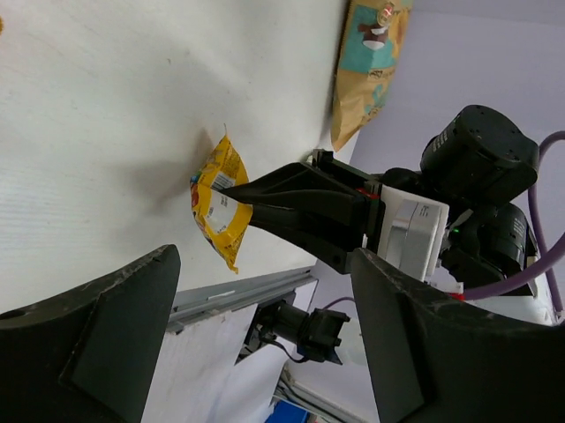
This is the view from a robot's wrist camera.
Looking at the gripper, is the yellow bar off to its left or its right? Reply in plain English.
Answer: Compared with the jaws, the yellow bar is off to the left.
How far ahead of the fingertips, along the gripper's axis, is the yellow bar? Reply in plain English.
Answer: Along the gripper's pointing direction, the yellow bar lies ahead of the fingertips by 85mm.
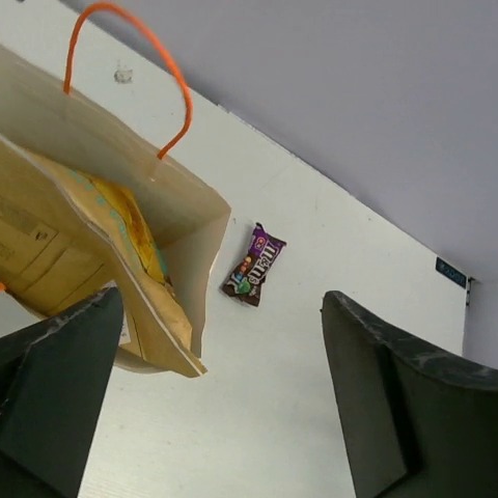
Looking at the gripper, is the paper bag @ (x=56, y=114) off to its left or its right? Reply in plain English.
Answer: Compared with the jaws, the paper bag @ (x=56, y=114) is off to the left.
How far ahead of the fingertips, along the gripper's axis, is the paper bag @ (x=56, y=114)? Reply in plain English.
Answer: Along the gripper's pointing direction, the paper bag @ (x=56, y=114) lies ahead of the fingertips by 187mm.
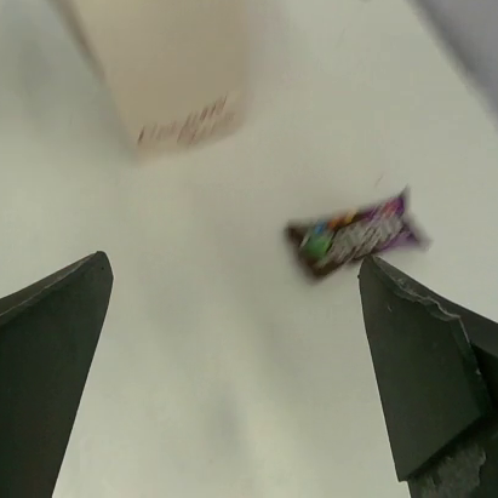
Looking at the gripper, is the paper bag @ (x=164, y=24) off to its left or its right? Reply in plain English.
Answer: Compared with the jaws, the paper bag @ (x=164, y=24) is off to the left.
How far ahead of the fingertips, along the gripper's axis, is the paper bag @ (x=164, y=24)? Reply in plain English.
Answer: Along the gripper's pointing direction, the paper bag @ (x=164, y=24) lies ahead of the fingertips by 219mm.
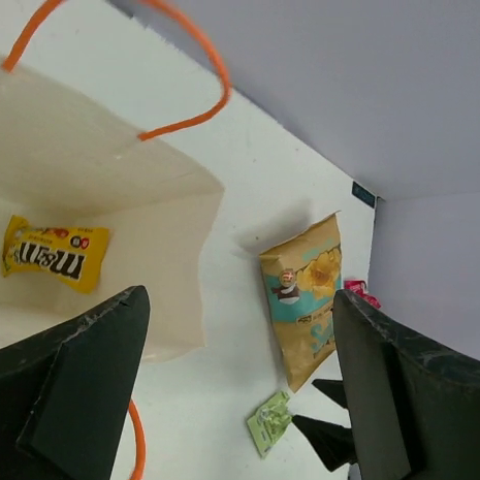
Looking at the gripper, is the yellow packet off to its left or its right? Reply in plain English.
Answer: Compared with the jaws, the yellow packet is off to the left.
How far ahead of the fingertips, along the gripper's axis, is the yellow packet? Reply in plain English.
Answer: Along the gripper's pointing direction, the yellow packet lies ahead of the fingertips by 170mm.
